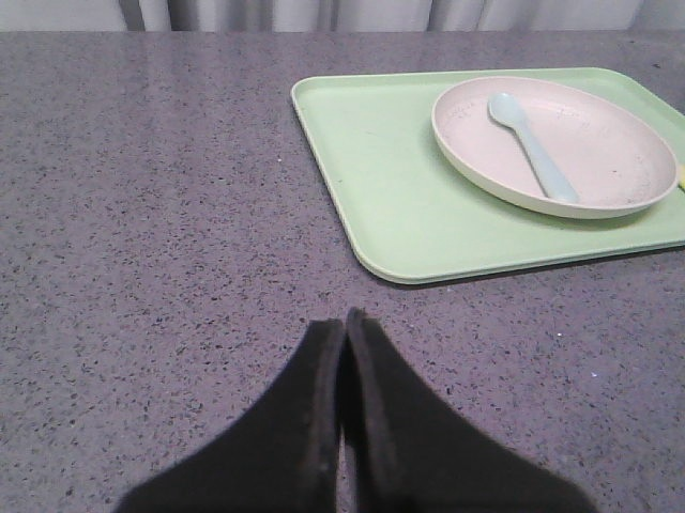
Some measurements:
> Which is farther away in this picture, the plate seen at (610, 149) or pixel (451, 417)?
the plate seen at (610, 149)
